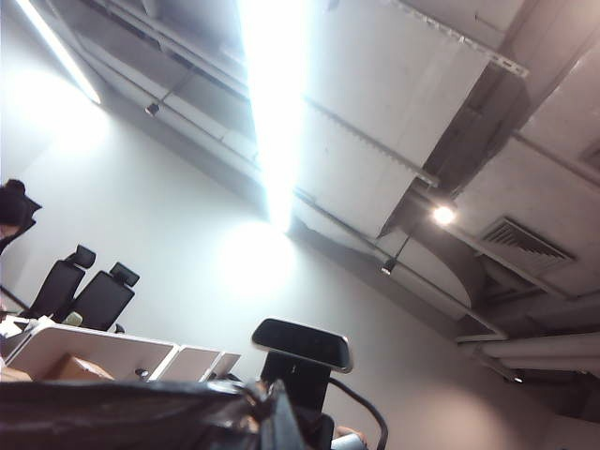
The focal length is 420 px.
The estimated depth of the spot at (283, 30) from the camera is 2.6 metres.
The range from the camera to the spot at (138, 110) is 5.8 metres.
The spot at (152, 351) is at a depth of 1.9 metres.
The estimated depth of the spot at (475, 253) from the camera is 4.5 metres.
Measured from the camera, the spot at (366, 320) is 5.1 metres away.
